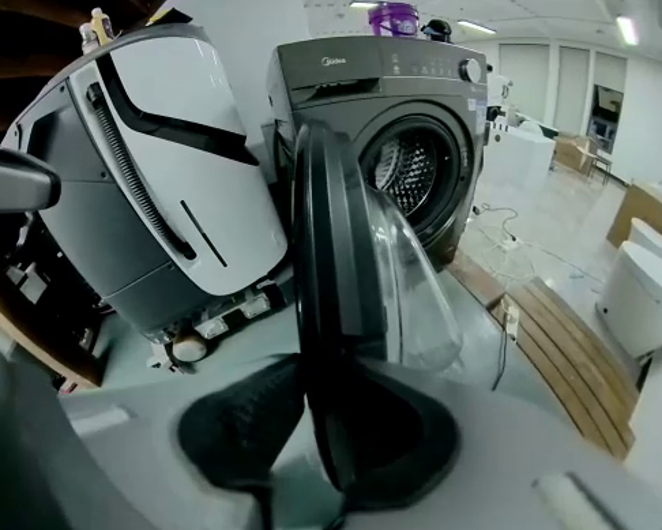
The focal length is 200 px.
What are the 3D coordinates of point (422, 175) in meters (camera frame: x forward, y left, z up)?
(0.625, -0.312, 0.299)

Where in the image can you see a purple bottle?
(394,18)

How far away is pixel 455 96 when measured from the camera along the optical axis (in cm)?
38.7

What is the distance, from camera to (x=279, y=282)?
2.516ft

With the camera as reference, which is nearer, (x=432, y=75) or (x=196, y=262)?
(x=432, y=75)

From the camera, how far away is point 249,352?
775 millimetres

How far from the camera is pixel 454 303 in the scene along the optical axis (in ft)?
2.57

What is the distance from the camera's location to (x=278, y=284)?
2.515 feet

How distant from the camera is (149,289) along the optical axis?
1.631 feet

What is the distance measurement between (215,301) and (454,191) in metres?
0.89

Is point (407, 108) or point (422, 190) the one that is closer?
point (407, 108)

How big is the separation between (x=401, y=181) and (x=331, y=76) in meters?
0.39

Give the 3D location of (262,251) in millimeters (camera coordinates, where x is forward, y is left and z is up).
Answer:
(670, 232, 45)

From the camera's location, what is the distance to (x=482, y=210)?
166.4 centimetres

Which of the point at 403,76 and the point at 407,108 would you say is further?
the point at 407,108

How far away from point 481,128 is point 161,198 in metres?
0.92

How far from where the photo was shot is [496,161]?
1994 millimetres

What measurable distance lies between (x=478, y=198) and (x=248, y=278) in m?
2.25

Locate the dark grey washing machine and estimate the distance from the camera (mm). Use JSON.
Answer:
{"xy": [391, 111], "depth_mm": 384}
